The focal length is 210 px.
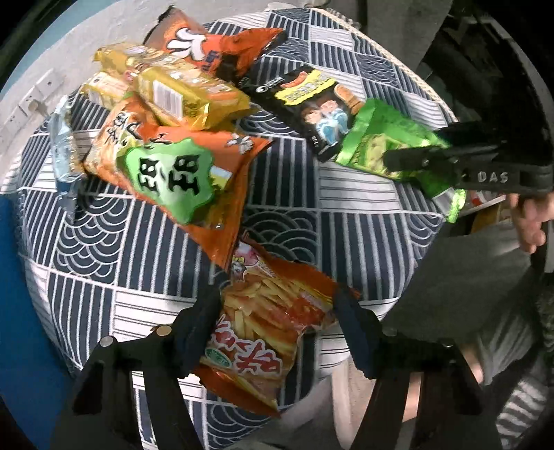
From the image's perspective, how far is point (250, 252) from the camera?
0.407ft

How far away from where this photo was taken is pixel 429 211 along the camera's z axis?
0.525ft

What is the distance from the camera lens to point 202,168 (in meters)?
0.11

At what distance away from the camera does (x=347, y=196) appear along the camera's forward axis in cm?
17.0

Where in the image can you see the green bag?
(377,146)

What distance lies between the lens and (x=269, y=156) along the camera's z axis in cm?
17.6

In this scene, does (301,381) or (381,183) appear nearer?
(301,381)

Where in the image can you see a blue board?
(13,276)

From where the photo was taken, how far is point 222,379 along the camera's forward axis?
82mm

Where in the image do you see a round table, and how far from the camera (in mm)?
[346,208], 165 mm

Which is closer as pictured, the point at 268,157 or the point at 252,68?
the point at 268,157

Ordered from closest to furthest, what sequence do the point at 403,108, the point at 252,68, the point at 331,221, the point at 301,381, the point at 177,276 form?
the point at 301,381, the point at 177,276, the point at 331,221, the point at 252,68, the point at 403,108

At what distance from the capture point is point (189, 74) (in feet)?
0.36

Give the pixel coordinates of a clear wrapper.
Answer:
[62, 148]

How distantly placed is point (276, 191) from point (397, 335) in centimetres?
13.3

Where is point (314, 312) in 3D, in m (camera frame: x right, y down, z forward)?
(0.021, 0.042, 0.106)

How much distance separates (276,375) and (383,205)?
15.2 cm

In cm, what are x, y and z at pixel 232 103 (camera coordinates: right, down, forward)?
(-2.6, -7.8, 10.9)

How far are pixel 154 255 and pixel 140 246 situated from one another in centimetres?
1.4

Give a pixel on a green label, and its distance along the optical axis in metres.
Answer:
[173,173], 0.104 metres

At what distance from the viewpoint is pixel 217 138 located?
0.369ft

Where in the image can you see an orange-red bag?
(208,45)

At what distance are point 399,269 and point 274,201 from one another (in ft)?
0.36
